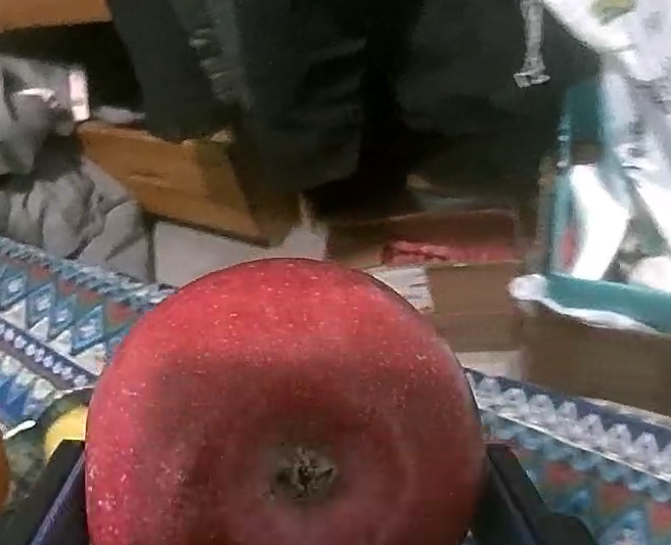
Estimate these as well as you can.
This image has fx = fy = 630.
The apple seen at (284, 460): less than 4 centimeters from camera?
no
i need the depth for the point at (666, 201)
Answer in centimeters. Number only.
47.8
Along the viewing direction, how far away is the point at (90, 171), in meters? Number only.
1.013
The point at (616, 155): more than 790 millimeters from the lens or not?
no
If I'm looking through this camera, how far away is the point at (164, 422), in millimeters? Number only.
89
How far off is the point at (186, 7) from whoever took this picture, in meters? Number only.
0.571
